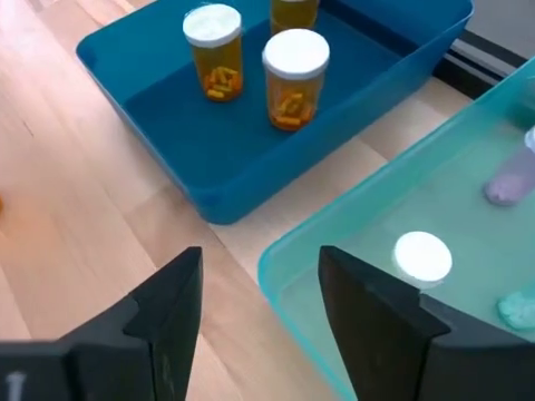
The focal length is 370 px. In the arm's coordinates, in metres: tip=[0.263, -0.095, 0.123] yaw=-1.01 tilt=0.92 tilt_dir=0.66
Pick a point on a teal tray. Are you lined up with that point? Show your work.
Teal tray: at (511, 244)
Going straight down, the gripper lands at: (269, 346)
Gap right in the image ≈ 0.164 m
Gap up in the image ≈ 0.061 m
Image right, in the arm's axes = (cos(yaw), sin(yaw)) = (cos(-1.01), sin(-1.01)) = (0.532, -0.847)
Image up, in the arm's axes = (-sin(yaw), cos(yaw)) = (0.847, 0.532)
Move = gap right * image right + gap up * image up = 0.164 * (0.532, -0.847) + 0.061 * (0.847, 0.532) = (0.139, -0.106) m
New position = tip + move = (0.263, -0.095) + (0.139, -0.106) = (0.402, -0.201) m
Length of the move = sqrt(0.139^2 + (-0.106)^2) = 0.175 m
Lined up (within 0.02 m)? 0.175 >= 0.02, so no
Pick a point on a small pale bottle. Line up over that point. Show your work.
Small pale bottle: at (421, 256)
Going straight down, the gripper lands at: (269, 346)
Gap right in the image ≈ 0.077 m
Gap up in the image ≈ 0.029 m
Image right, in the arm's axes = (cos(yaw), sin(yaw)) = (cos(-1.01), sin(-1.01)) = (0.532, -0.847)
Image up, in the arm's axes = (-sin(yaw), cos(yaw)) = (0.847, 0.532)
Move = gap right * image right + gap up * image up = 0.077 * (0.532, -0.847) + 0.029 * (0.847, 0.532) = (0.066, -0.050) m
New position = tip + move = (0.263, -0.095) + (0.066, -0.050) = (0.329, -0.145) m
Length of the move = sqrt(0.066^2 + (-0.050)^2) = 0.083 m
Already lined up (within 0.02 m)? 0.083 >= 0.02, so no
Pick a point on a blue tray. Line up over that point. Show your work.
Blue tray: at (231, 159)
Going straight down, the gripper lands at: (269, 346)
Gap right in the image ≈ -0.022 m
Gap up in the image ≈ 0.143 m
Image right, in the arm's axes = (cos(yaw), sin(yaw)) = (cos(-1.01), sin(-1.01)) = (0.532, -0.847)
Image up, in the arm's axes = (-sin(yaw), cos(yaw)) = (0.847, 0.532)
Move = gap right * image right + gap up * image up = -0.022 * (0.532, -0.847) + 0.143 * (0.847, 0.532) = (0.109, 0.095) m
New position = tip + move = (0.263, -0.095) + (0.109, 0.095) = (0.372, 0.000) m
Length of the move = sqrt(0.109^2 + 0.095^2) = 0.145 m
Already lined up (within 0.02 m)? 0.145 >= 0.02, so no
